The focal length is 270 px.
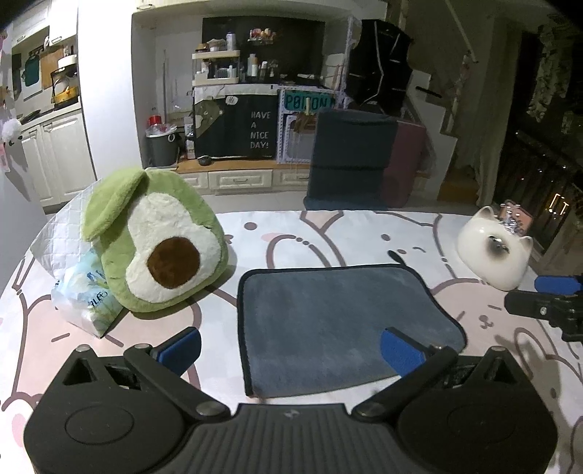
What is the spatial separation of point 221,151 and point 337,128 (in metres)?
1.16

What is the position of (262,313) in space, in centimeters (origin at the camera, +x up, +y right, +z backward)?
(-6.0, -3.6, -34.4)

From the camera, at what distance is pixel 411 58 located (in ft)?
4.62

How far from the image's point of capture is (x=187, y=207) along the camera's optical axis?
0.33 m

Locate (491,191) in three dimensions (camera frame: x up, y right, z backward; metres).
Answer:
(0.793, 2.142, -2.244)

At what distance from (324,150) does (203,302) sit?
35.51 inches

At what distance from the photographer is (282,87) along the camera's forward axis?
5.137ft

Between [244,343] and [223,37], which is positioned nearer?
[244,343]

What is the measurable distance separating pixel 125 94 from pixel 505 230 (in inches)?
81.58

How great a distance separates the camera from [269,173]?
1.96 meters

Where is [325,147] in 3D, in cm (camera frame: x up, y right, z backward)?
(48.7, 14.5, -103.5)

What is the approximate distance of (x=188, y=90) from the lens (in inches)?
69.20

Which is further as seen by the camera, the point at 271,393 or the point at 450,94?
the point at 450,94

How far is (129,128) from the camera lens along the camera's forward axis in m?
1.48

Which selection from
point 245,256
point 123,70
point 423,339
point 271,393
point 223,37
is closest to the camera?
point 271,393

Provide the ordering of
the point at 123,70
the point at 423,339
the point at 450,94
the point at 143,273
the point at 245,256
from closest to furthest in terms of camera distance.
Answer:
the point at 143,273, the point at 423,339, the point at 245,256, the point at 123,70, the point at 450,94

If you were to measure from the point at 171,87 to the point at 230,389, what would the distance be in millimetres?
2308

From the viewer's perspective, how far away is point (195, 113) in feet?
5.34

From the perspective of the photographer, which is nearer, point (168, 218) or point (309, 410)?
point (309, 410)

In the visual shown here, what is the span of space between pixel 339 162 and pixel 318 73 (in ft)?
4.33

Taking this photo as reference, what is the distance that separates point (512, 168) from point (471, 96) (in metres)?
0.87

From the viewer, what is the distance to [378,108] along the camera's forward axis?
64.68 inches

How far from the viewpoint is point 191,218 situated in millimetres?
327
